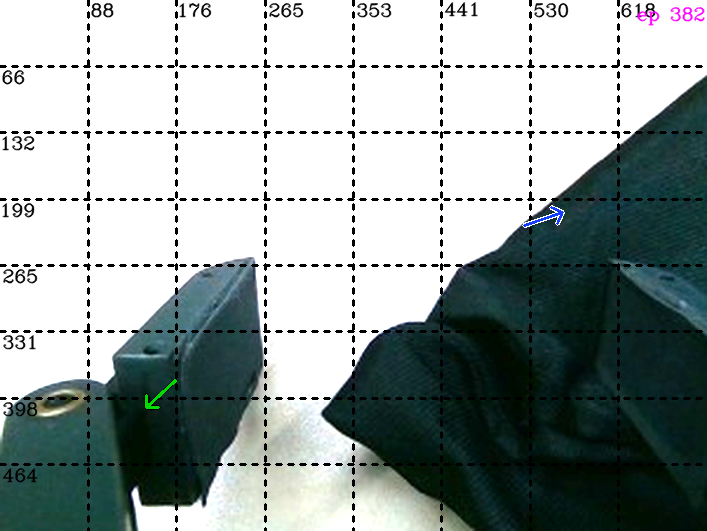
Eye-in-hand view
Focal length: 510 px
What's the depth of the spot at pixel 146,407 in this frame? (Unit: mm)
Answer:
About 67 mm
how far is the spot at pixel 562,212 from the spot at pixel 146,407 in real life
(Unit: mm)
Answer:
About 94 mm
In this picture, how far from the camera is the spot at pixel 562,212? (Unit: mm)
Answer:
About 115 mm
